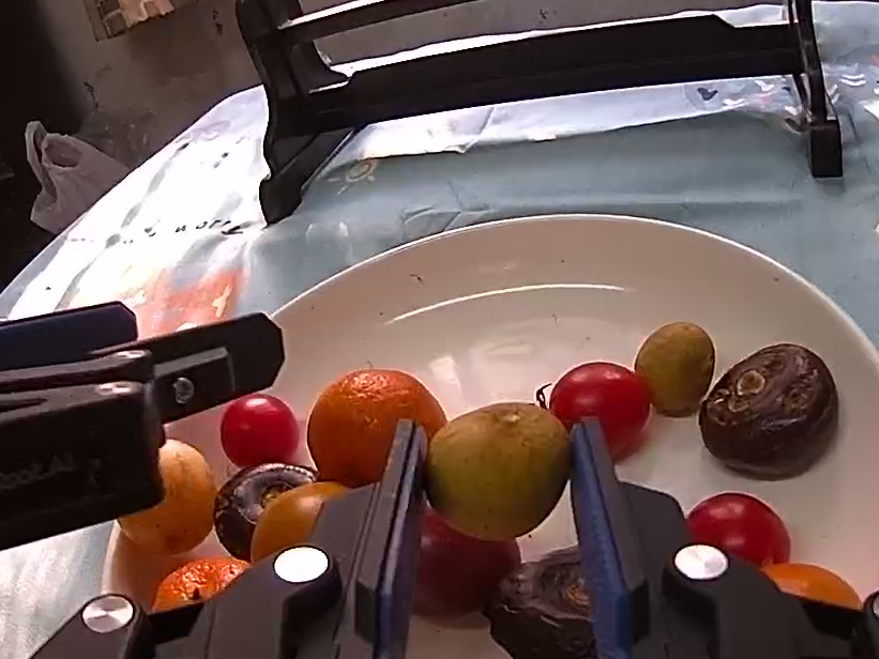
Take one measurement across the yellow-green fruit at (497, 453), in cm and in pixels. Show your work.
Physical size ≈ 2.5 cm
Endpoints: (497, 404), (497, 540)
Apparent size = 540 - 404 = 136 px
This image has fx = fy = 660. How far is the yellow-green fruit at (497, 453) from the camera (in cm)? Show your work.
Distance from the camera = focal length · physical size / apparent size = 660 · 2.5 / 136 = 12.1 cm
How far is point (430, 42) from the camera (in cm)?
102.8
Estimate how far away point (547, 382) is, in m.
0.24
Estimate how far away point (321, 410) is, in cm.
19.9
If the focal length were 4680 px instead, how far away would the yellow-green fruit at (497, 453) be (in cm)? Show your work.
Distance from the camera = focal length · physical size / apparent size = 4680 · 2.5 / 136 = 86.0 cm
